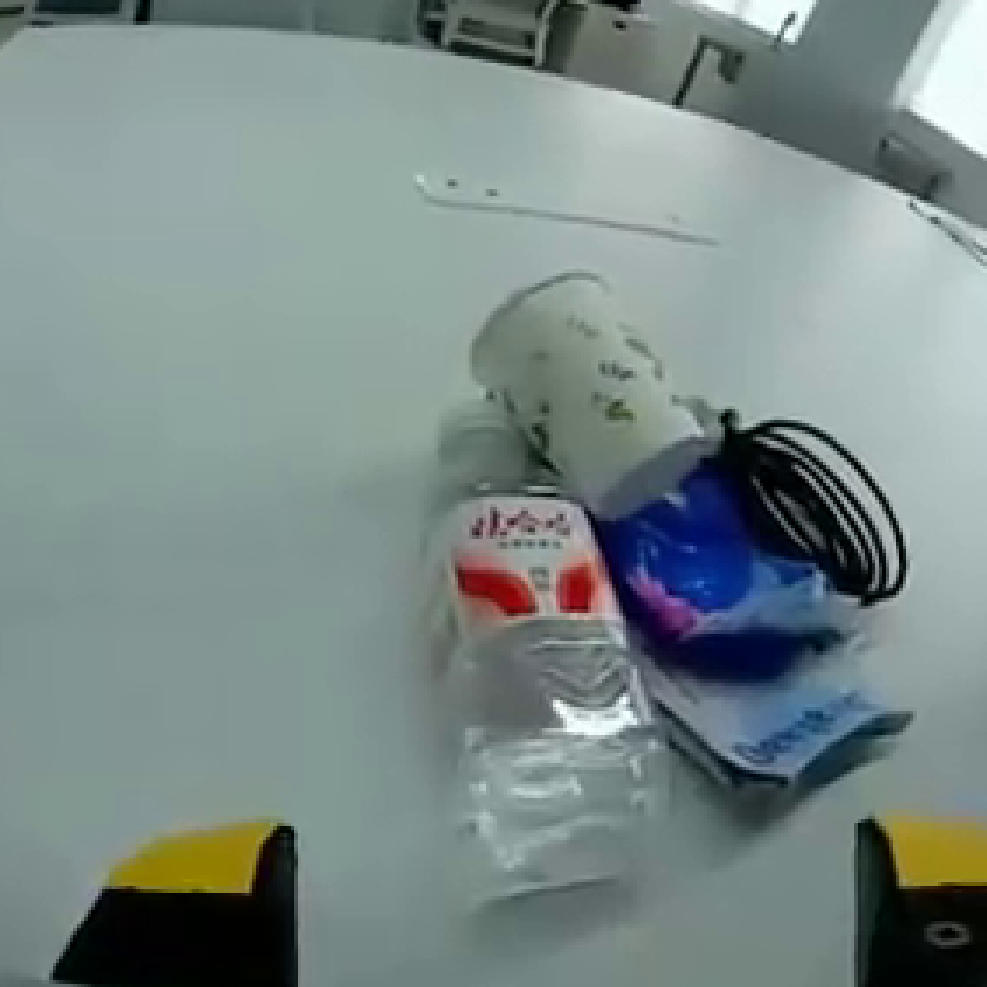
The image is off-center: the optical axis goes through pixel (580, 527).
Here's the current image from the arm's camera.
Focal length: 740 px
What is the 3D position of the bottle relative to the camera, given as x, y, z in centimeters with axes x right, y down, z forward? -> (-0.5, 6.3, 19.3)
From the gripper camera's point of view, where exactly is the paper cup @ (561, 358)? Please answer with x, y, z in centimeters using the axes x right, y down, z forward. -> (-0.6, -5.4, 26.4)
